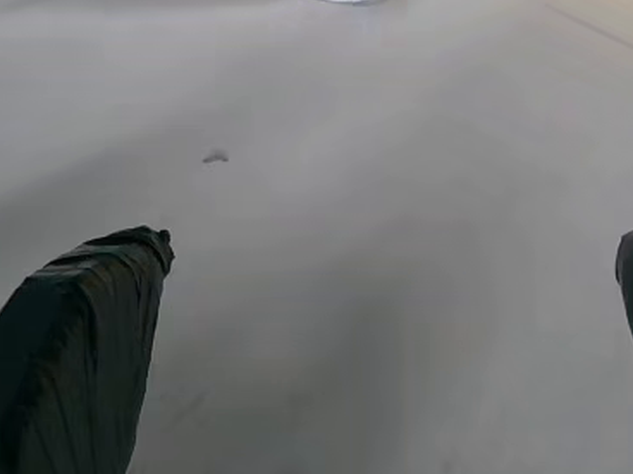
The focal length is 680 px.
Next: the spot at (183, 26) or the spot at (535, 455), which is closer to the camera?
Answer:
spot at (535, 455)
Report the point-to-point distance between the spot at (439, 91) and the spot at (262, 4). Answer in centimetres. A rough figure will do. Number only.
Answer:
9
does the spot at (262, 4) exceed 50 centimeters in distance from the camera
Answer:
No.
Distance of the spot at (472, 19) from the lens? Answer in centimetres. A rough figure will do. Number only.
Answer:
32
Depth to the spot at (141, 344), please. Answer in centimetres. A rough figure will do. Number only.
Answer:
9
